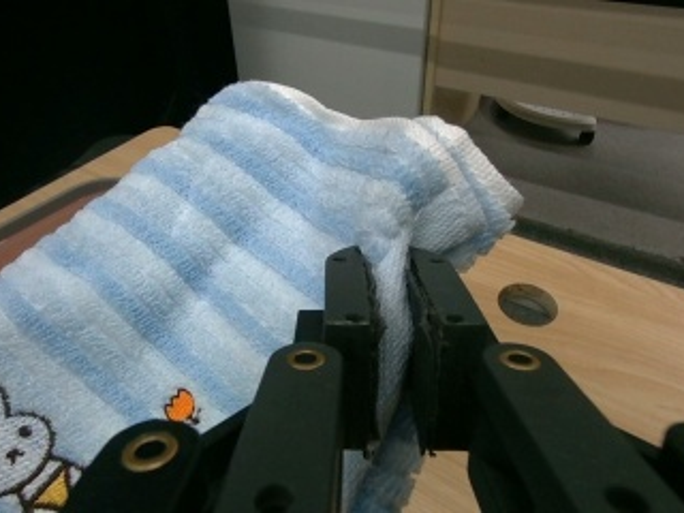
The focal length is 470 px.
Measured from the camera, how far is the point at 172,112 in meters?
1.563

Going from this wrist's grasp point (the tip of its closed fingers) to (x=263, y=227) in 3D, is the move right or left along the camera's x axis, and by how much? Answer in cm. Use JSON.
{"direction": "left", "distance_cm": 3.1}

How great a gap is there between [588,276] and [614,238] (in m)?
1.083

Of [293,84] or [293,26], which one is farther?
[293,84]

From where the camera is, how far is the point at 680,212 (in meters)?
1.412

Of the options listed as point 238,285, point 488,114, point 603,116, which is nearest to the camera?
point 238,285

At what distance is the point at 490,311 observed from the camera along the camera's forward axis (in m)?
0.392

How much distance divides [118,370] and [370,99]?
1492 mm

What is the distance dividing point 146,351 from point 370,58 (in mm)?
1441

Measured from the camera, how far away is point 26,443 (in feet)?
0.305

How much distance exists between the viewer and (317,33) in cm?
141.9

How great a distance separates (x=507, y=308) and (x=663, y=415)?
0.129 m

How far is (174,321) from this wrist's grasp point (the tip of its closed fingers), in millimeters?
51

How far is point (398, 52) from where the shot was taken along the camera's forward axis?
53.39 inches

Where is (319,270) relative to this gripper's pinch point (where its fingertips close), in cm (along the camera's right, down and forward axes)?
(-1.5, -0.3, 0.8)

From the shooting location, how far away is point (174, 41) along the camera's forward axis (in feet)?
4.563

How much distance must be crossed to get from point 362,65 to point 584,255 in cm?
86.1

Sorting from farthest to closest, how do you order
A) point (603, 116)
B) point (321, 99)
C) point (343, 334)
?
point (321, 99) > point (603, 116) > point (343, 334)

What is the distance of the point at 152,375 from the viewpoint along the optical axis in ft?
0.345

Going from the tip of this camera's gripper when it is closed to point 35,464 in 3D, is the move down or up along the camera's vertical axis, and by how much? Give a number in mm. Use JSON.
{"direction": "down", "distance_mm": 35}

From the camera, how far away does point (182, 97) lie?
1515 mm

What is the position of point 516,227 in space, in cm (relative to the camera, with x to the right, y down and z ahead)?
(52.3, -8.7, 139.1)

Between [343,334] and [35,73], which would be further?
[35,73]

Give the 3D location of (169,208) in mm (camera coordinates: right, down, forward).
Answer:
(-47, -13, 128)

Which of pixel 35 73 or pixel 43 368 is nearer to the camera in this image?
pixel 43 368

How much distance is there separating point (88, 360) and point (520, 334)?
33.8 cm

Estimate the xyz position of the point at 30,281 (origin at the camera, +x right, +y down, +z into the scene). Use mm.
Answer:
(-74, 6, 110)
